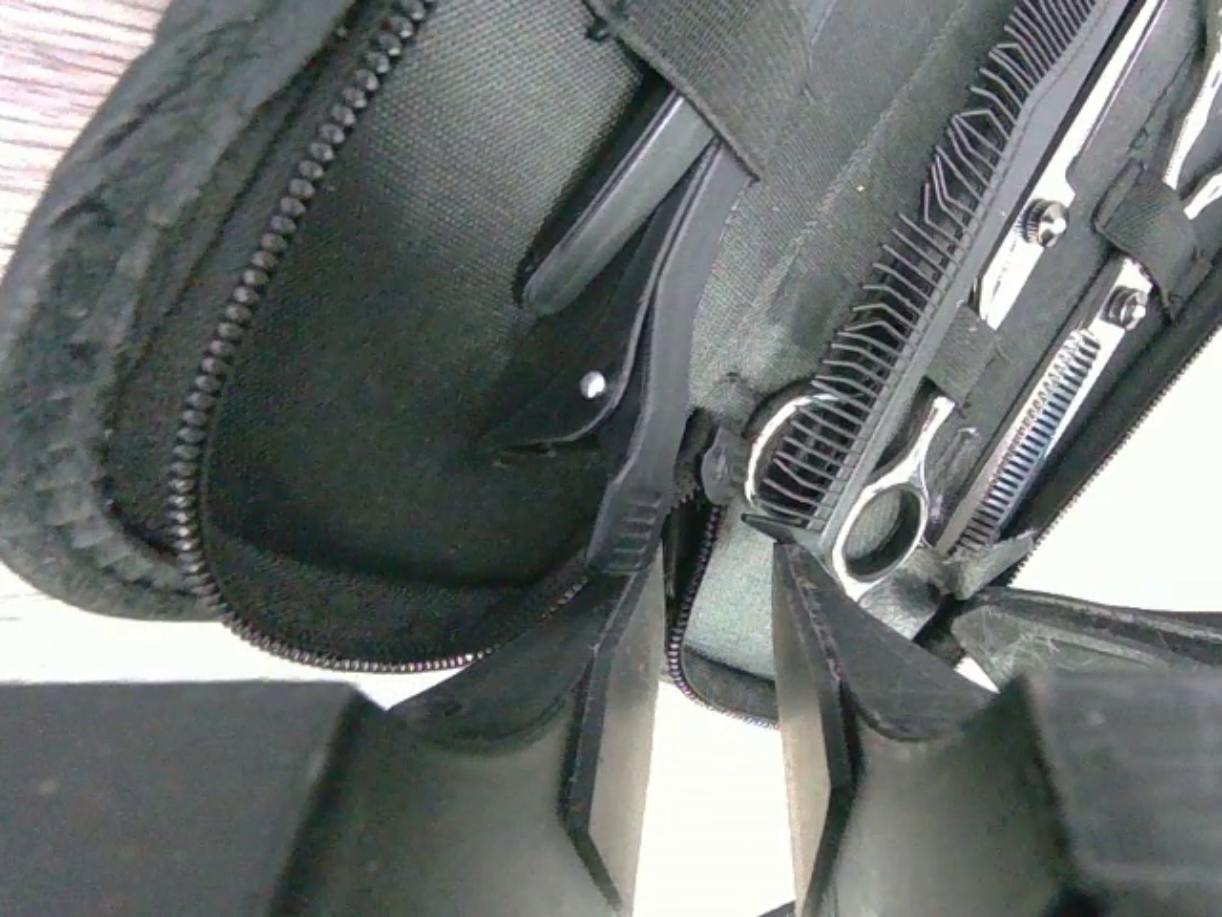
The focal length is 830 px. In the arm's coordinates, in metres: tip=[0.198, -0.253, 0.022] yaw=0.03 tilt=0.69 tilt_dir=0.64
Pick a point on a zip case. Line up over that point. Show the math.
Zip case: at (527, 300)
Going straight down, the gripper lands at: (703, 556)
Gap right in the picture ≈ -0.028 m
Gap up in the picture ≈ 0.054 m
Picture right, in the arm's axes = (cos(yaw), sin(yaw)) = (cos(0.03), sin(0.03)) = (1.000, 0.030)
Picture up, in the arm's axes = (-sin(yaw), cos(yaw)) = (-0.030, 1.000)
Move = gap right × picture right + gap up × picture up = -0.028 × (1.000, 0.030) + 0.054 × (-0.030, 1.000) = (-0.030, 0.053) m
New position = tip + move = (0.198, -0.253) + (-0.030, 0.053) = (0.168, -0.200) m
Distance to move = √((-0.030)² + 0.053²) = 0.061 m
Lined up to begin with (within 0.02 m)? 0.061 ≥ 0.02, so no
